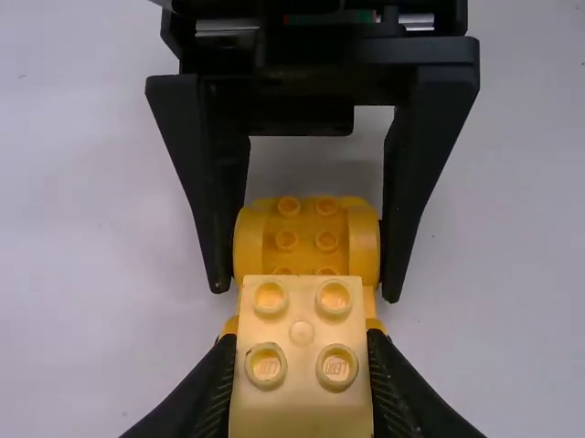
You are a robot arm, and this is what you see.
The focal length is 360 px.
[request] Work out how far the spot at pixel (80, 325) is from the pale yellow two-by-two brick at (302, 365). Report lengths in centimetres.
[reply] That's roughly 12.0 centimetres.
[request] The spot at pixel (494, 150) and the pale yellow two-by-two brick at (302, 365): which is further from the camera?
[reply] The spot at pixel (494, 150).
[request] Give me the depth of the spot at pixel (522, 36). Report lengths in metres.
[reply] That's 0.241 metres.
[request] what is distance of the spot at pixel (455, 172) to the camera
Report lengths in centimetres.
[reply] 18.4 centimetres from the camera.
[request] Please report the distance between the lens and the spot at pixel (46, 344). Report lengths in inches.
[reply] 5.9 inches or so.
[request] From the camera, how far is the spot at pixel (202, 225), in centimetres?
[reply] It's roughly 12.6 centimetres from the lens.
